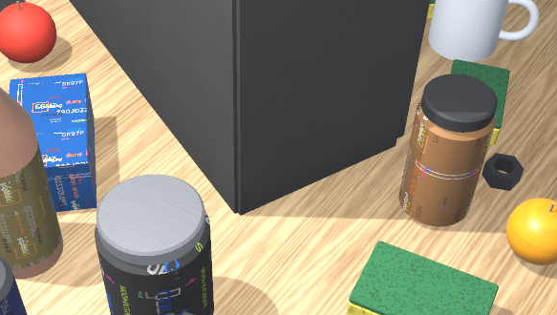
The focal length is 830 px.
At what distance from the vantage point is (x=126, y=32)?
33.71 inches

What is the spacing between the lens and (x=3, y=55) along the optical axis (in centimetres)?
93.1

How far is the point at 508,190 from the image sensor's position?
0.806 m

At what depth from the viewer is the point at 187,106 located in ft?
2.548

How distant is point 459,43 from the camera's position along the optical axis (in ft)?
3.049

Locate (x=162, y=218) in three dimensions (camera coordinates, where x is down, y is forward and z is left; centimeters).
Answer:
(4.4, 59.8, 8.4)

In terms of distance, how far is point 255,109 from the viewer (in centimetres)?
68.9

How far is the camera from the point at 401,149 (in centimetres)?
84.3

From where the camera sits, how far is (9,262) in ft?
2.286

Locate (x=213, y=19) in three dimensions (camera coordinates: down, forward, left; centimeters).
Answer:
(-10.8, 64.8, 5.1)

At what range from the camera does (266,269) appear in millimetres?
730

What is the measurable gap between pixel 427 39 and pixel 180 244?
502 millimetres

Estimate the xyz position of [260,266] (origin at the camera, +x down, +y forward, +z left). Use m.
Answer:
(0.097, 0.732, 0.016)

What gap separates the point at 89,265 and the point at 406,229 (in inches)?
11.46

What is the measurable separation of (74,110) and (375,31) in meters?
0.290
